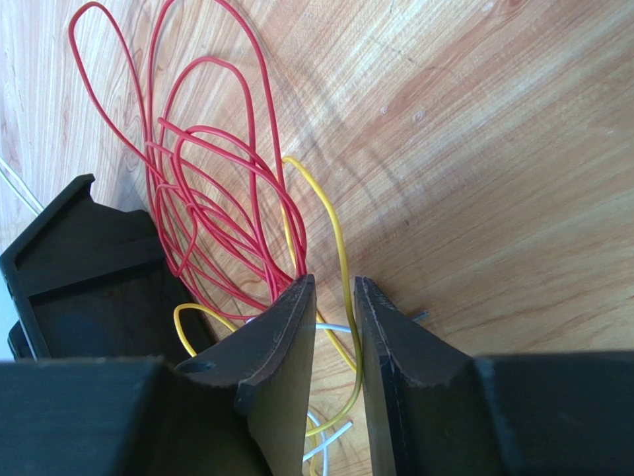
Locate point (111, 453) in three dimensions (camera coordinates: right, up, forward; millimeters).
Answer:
(-15, -15, 31)

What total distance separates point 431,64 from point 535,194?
1.68 inches

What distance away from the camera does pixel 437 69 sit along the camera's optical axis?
0.355ft

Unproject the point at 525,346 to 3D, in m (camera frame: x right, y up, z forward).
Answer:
(0.057, -0.030, 0.113)

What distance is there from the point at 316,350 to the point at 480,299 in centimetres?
8.6

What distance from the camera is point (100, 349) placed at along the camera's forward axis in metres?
0.215

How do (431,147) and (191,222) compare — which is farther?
(191,222)

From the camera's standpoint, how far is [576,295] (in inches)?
3.93

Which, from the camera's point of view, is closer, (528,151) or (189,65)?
(528,151)

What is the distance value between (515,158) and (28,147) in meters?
0.472

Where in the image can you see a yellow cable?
(342, 250)

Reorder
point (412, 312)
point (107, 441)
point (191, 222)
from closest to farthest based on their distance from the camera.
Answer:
point (107, 441) < point (412, 312) < point (191, 222)

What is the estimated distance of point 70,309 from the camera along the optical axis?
0.708 ft

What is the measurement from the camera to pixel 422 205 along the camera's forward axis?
4.87 inches

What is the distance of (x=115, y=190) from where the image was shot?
0.298 m

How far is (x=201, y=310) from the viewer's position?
0.251 metres

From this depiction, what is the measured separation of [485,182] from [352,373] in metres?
0.098

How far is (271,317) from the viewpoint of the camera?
10.3 centimetres
